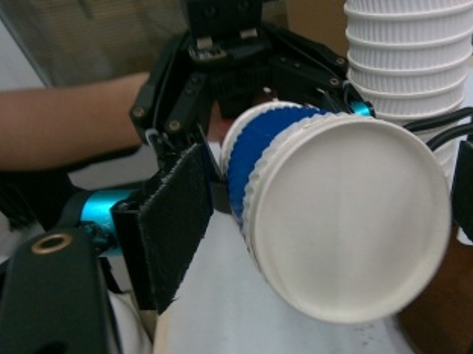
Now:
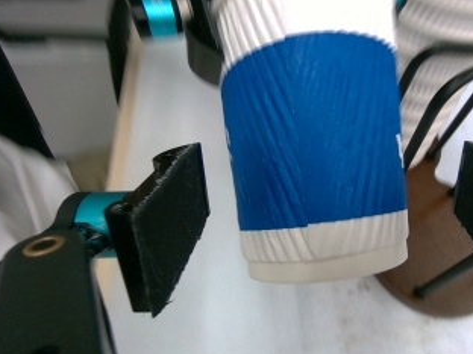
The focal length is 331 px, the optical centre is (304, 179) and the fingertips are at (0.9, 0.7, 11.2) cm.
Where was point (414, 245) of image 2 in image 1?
[454, 316]
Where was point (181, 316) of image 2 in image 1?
out of view
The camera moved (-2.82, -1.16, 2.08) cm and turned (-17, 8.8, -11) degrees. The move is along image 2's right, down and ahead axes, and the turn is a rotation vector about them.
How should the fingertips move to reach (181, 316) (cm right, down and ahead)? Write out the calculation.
Match in image 1: out of view, so can't triangulate
Depth by eye ≈ 20.1 cm
Right of the camera ≈ -7.6 cm
Down from the camera ≈ 8.4 cm
From the fingertips = (right, down, depth) - fingertips = (-7.6, 8.4, 20.1) - (0.9, 0.7, 11.2) = (-8.5, 7.7, 8.9) cm
Would the fingertips close on that exact spot? no
